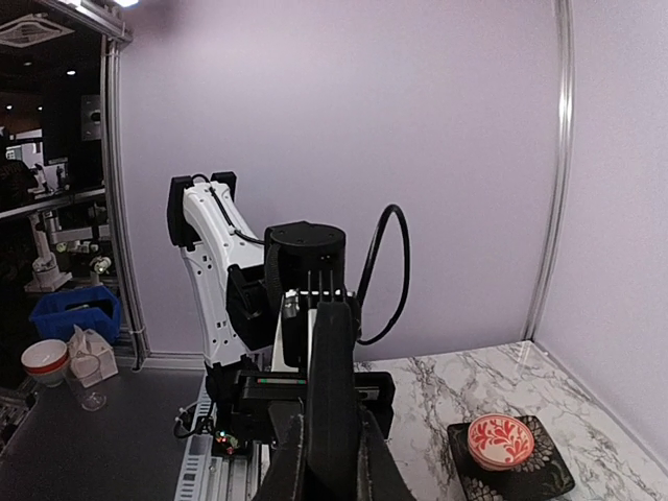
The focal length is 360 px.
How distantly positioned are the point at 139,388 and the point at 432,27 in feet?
3.253

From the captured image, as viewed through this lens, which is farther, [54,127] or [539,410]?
[54,127]

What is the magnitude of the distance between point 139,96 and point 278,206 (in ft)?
1.221

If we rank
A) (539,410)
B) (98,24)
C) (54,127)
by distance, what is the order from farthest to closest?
(54,127) > (539,410) > (98,24)

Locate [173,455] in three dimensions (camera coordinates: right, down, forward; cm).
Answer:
(-25.5, 34.9, 50.0)

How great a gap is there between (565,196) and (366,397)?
0.861 m

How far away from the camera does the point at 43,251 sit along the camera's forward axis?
101.0 centimetres

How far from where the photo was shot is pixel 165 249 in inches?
28.21

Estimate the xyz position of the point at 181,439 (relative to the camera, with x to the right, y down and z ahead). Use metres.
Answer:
(-0.254, 0.338, 0.538)

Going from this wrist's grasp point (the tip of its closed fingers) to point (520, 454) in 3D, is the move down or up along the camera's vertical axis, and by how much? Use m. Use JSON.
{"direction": "down", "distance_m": 0.279}

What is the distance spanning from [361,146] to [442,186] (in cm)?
20.2

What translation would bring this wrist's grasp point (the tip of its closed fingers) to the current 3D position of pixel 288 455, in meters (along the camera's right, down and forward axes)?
(-0.009, -0.006, -0.023)

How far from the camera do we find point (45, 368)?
0.560 metres

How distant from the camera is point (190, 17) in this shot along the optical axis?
58.2 cm

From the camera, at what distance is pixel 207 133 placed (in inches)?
26.05

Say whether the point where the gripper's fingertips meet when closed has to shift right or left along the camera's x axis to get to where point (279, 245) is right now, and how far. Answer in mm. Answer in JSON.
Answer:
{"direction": "left", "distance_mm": 34}

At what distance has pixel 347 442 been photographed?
7.5cm

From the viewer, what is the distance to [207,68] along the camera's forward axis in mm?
622

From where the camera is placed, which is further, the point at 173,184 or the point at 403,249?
the point at 403,249

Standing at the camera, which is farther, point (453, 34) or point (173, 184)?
point (453, 34)

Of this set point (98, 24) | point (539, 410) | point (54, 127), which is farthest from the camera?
point (54, 127)

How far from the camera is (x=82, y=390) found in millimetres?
593

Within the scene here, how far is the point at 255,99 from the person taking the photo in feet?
2.150

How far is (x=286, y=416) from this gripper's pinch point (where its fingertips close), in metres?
0.097

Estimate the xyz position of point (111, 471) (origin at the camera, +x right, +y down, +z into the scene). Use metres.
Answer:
(-0.353, 0.368, 0.441)

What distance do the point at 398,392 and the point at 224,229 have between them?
1.647 ft

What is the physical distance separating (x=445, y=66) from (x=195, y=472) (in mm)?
908
